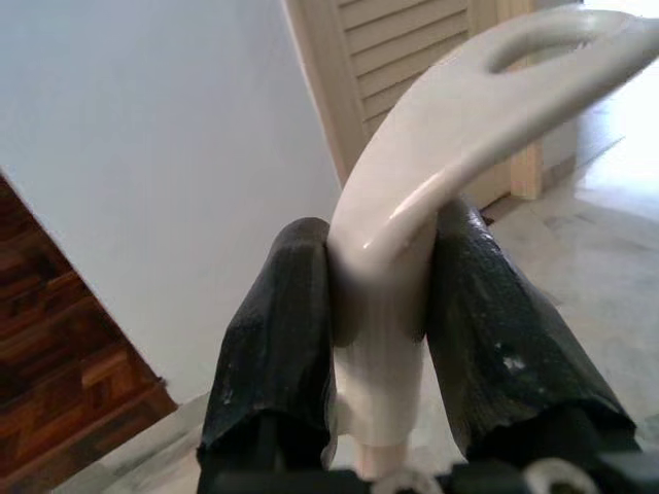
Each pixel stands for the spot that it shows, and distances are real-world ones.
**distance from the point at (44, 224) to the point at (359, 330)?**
87.4 centimeters

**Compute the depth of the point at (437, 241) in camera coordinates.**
7.4 centimeters

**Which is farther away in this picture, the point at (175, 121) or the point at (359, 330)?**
the point at (175, 121)

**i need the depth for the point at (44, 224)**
77.0 centimeters

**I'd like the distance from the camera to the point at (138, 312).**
86.6 centimeters

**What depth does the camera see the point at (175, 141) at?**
80.9 centimeters

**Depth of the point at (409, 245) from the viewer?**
6.6 centimeters

